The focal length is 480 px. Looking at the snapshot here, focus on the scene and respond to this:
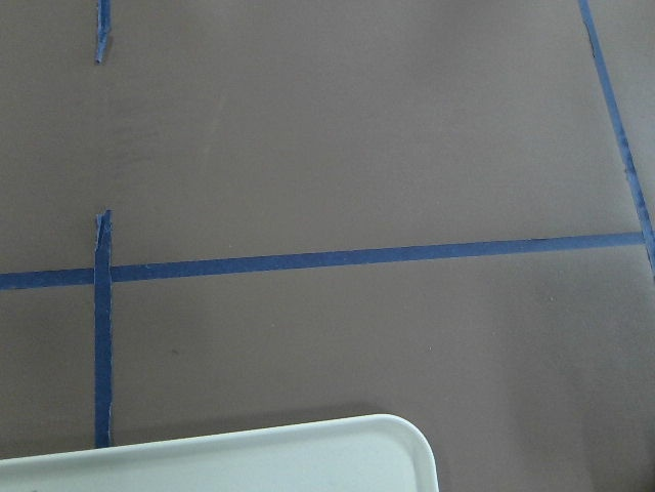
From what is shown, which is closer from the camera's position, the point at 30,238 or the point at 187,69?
the point at 30,238

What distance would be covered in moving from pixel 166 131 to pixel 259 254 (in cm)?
10.5

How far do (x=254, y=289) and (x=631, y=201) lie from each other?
30.7cm

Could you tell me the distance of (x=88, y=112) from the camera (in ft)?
1.035

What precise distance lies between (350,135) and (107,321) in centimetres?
20.5

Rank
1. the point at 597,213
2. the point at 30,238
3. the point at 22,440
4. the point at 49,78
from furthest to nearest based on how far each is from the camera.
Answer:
the point at 597,213 > the point at 49,78 > the point at 30,238 > the point at 22,440

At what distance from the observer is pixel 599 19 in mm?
421

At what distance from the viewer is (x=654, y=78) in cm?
41.6

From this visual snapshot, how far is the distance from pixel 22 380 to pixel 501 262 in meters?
0.318

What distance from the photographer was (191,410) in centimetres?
28.5

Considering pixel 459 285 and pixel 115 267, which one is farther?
pixel 459 285

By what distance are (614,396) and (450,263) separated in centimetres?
15.1

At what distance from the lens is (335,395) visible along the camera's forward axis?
0.303 meters

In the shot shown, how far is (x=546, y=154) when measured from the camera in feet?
1.233

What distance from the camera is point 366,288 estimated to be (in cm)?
32.4

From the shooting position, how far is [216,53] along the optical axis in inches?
13.50

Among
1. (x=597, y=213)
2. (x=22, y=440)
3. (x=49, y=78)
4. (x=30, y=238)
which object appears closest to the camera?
(x=22, y=440)

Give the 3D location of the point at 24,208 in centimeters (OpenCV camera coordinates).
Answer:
(-18.8, -2.5, 29.4)

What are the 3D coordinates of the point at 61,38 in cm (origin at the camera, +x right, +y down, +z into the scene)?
(-18.2, -14.4, 32.4)

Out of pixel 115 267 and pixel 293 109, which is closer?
pixel 115 267

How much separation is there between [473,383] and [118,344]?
23.0 cm

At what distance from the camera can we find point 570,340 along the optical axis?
1.124 feet

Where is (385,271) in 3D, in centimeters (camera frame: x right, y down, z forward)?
(4.0, 1.5, 32.9)
